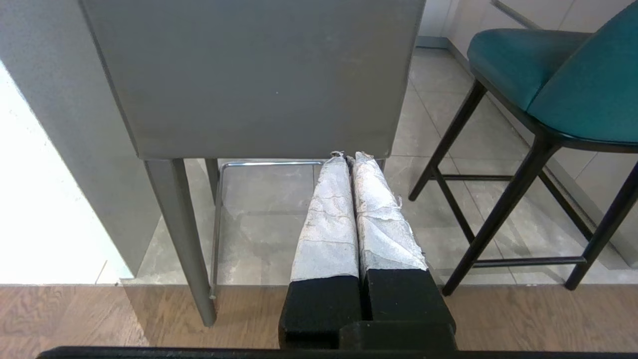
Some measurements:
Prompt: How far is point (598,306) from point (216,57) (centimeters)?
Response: about 116.8 cm

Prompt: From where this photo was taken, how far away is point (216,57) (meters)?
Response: about 0.373 m

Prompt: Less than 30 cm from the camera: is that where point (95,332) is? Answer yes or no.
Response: no

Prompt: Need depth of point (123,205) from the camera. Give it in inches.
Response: about 31.5 in

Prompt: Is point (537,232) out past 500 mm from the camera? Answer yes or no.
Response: yes

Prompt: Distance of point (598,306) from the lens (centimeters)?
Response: about 91.1 cm

